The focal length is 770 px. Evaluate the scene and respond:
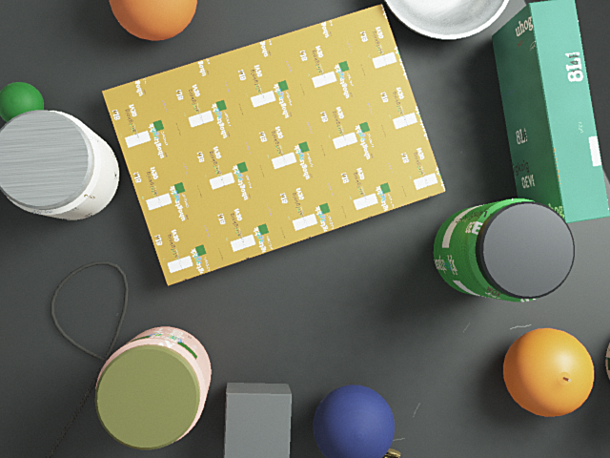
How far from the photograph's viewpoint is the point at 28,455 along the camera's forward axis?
2.103 feet

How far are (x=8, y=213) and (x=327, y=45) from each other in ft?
0.99

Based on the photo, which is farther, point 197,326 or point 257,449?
point 197,326

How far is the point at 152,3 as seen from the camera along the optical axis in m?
0.60

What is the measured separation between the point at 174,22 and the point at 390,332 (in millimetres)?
315

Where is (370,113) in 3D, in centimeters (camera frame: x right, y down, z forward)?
(5.5, -9.8, 64.8)

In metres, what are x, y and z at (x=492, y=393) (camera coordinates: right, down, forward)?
(0.164, 0.144, 0.673)

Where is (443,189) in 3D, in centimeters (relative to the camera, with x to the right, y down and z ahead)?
(11.7, -3.3, 65.1)

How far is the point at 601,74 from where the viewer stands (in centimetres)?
148.2

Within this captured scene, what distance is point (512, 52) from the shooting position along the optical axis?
642 millimetres

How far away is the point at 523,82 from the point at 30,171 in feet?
1.27

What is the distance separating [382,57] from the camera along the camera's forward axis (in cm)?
65.1

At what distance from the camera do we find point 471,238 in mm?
563

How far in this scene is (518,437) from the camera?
0.67 m

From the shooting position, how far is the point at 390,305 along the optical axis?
669 millimetres

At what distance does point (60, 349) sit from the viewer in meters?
0.65

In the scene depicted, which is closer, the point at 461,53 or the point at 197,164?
the point at 197,164

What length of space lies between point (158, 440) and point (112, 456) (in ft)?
0.44

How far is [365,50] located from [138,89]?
0.19m

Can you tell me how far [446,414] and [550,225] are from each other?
210 millimetres
